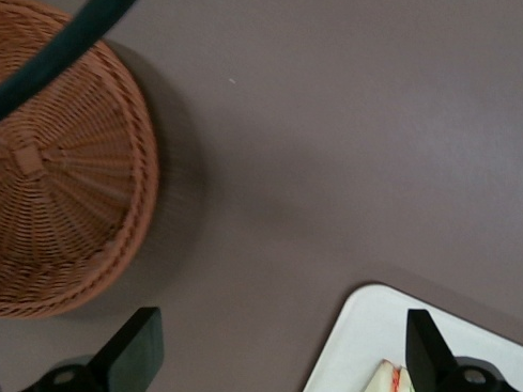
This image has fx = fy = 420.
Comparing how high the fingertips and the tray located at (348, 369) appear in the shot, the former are higher.
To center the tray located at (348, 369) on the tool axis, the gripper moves 44 millimeters right and 182 millimeters down.
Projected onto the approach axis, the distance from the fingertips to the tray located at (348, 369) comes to 233 millimeters.
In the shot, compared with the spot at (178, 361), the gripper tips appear higher.
